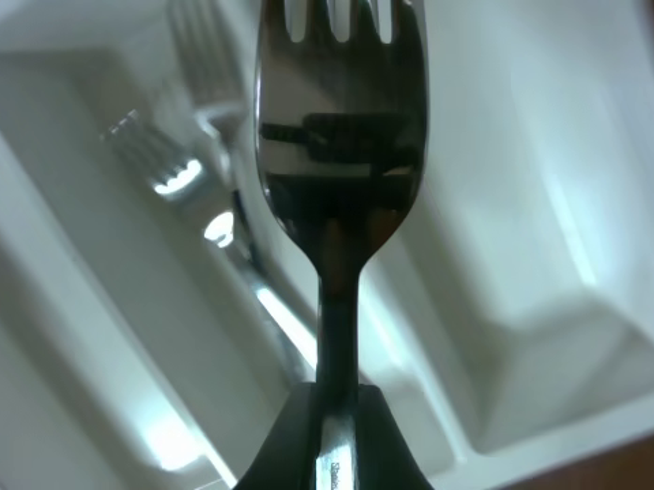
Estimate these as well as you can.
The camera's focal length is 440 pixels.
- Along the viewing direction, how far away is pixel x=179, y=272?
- Roughly 22.3 cm from the viewpoint.
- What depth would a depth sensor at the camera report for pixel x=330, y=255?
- The depth is 8.7 cm.
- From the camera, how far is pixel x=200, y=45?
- It's about 19.6 cm away.
